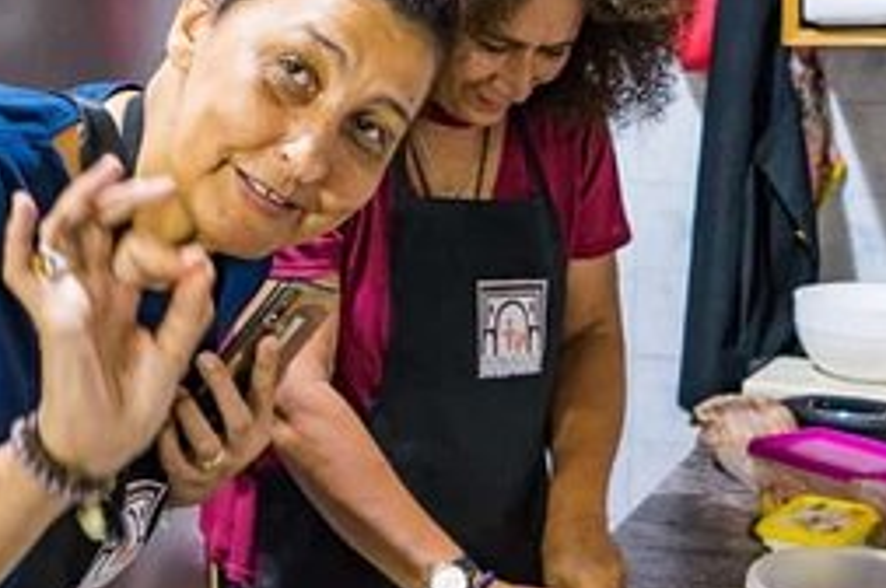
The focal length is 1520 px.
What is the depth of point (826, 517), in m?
1.546
